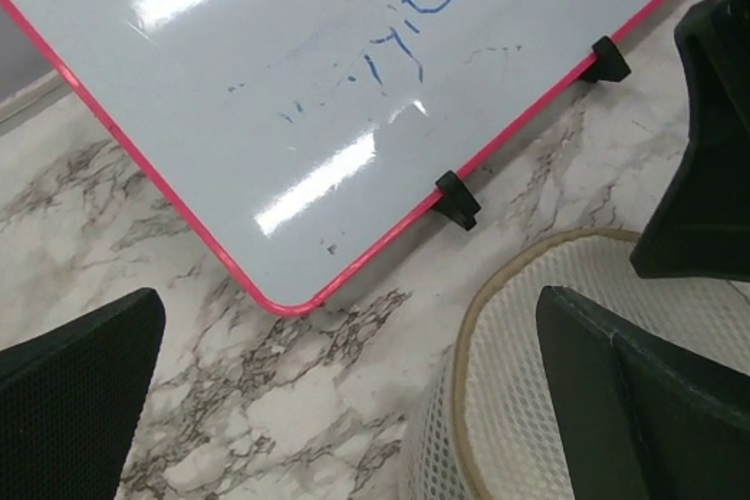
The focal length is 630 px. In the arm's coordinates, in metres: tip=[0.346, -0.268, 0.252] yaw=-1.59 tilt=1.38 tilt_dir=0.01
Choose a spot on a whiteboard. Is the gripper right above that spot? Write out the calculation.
Whiteboard: at (339, 43)
Spot straight below the gripper: (428, 452)
Offset right in the image ≈ -0.038 m
Offset up in the image ≈ 0.226 m
Image right, in the arm's axes = (cos(yaw), sin(yaw)) = (cos(-1.59), sin(-1.59)) = (-0.019, -1.000)
Image up, in the arm's axes = (-sin(yaw), cos(yaw)) = (1.000, -0.019)
Move = offset right · image right + offset up · image up = -0.038 · (-0.019, -1.000) + 0.226 · (1.000, -0.019) = (0.227, 0.034) m
Target = tip + move = (0.346, -0.268) + (0.227, 0.034) = (0.573, -0.234) m
Distance to move = √(0.227² + 0.034²) = 0.230 m
Lined up (within 0.02 m)? 0.230 ≥ 0.02, so no
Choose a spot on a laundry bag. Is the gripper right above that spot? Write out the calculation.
Laundry bag: at (512, 431)
Spot straight below the gripper: (428, 452)
Offset right in the image ≈ 0.041 m
Offset up in the image ≈ -0.010 m (measured in the arm's xy plane; from this camera angle, the point appears above the landing spot)
Image right, in the arm's axes = (cos(yaw), sin(yaw)) = (cos(-1.59), sin(-1.59)) = (-0.019, -1.000)
Image up, in the arm's axes = (-sin(yaw), cos(yaw)) = (1.000, -0.019)
Move = offset right · image right + offset up · image up = 0.041 · (-0.019, -1.000) + (-0.010) · (1.000, -0.019) = (-0.011, -0.041) m
Target = tip + move = (0.346, -0.268) + (-0.011, -0.041) = (0.335, -0.309) m
Distance to move = √((-0.011)² + (-0.041)²) = 0.042 m
Lined up (within 0.02 m)? 0.042 ≥ 0.02, so no
